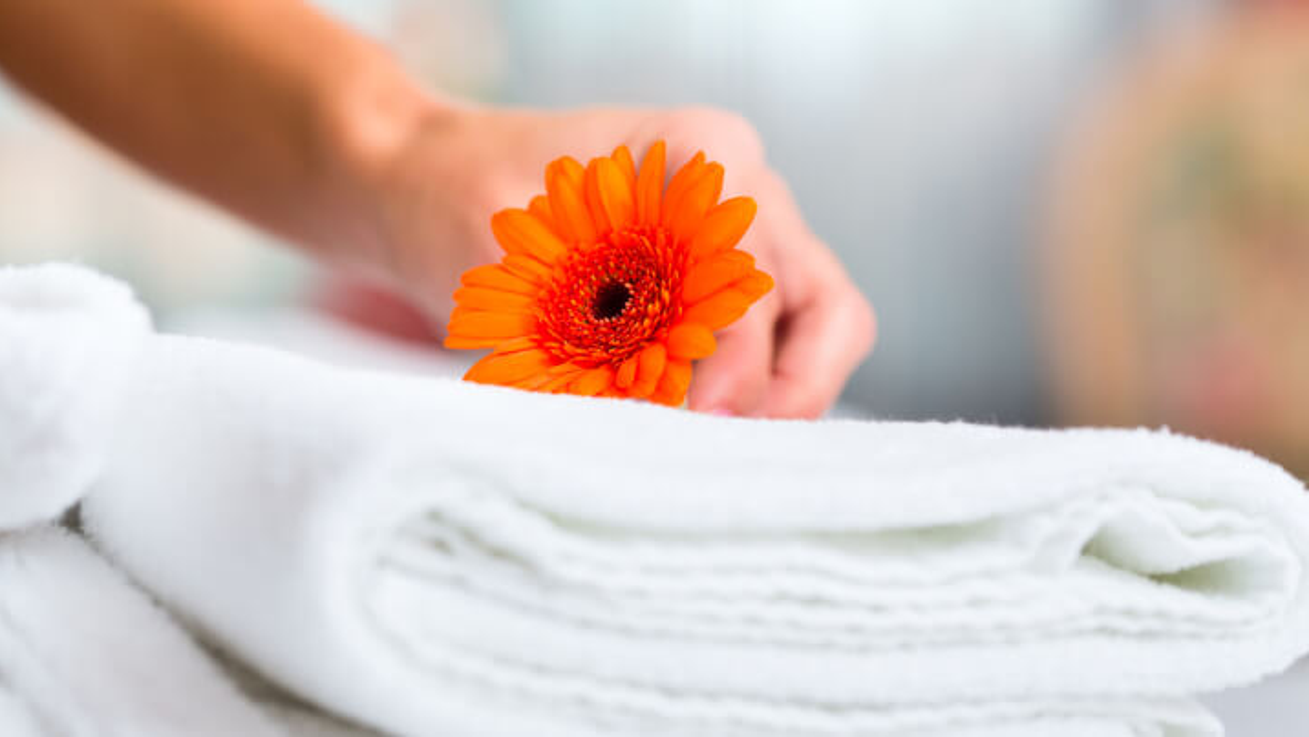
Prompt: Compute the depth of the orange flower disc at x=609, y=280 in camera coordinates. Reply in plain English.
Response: The orange flower disc at x=609, y=280 sits about 0.410 meters away.

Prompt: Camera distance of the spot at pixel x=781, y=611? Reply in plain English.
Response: 0.322 meters, roughly.

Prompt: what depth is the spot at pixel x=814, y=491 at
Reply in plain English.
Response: Roughly 0.320 meters.

